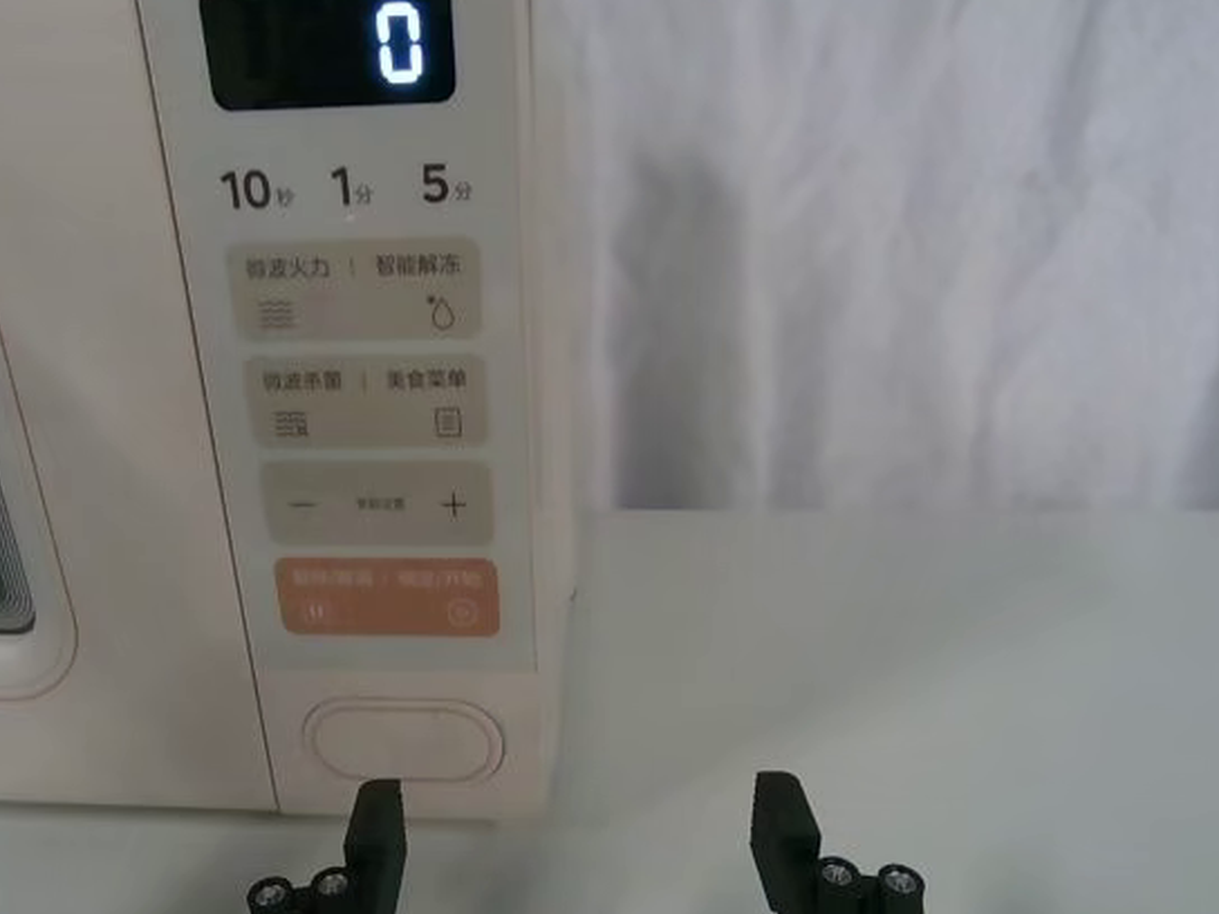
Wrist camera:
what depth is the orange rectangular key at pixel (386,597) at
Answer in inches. around 9.1 inches
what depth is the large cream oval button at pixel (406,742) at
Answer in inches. around 9.8 inches
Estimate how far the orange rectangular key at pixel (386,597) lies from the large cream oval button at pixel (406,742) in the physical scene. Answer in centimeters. around 4.7 centimeters
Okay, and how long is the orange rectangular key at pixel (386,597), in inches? around 2.3 inches
